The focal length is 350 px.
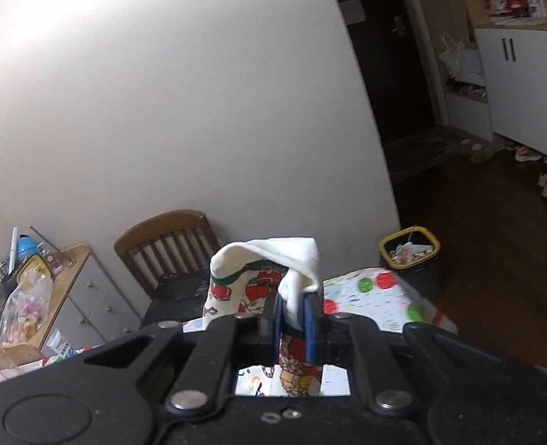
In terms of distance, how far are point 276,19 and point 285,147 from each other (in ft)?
1.507

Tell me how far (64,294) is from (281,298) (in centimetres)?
118.2

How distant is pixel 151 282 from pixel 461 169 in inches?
81.31

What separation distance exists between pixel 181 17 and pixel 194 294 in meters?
0.963

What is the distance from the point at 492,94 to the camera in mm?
1894

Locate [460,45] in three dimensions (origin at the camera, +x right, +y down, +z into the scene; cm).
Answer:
(143.2, -137.8, 216.4)

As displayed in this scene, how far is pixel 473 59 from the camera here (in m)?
2.043

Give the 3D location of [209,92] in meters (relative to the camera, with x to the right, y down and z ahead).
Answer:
(-0.223, -0.442, 1.116)

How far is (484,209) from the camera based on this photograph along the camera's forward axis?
5.647 feet

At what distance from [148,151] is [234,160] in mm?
316

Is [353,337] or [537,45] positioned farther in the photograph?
[537,45]

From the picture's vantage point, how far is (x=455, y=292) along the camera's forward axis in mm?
1358

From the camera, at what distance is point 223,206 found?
1.305 m

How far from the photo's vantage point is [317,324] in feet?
0.357

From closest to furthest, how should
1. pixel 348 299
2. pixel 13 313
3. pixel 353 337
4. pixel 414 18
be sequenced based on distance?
pixel 353 337 → pixel 348 299 → pixel 13 313 → pixel 414 18

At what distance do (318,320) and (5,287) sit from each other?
1.331 m

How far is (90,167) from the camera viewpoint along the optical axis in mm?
1175

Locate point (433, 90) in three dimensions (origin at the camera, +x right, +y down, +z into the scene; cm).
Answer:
(135.1, -113.2, 259.3)

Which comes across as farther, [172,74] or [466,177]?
[466,177]

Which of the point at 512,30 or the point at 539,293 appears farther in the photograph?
the point at 512,30

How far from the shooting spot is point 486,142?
7.065ft

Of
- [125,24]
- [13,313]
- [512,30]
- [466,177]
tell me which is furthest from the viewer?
[466,177]

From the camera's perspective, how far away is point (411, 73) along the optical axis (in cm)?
257.1
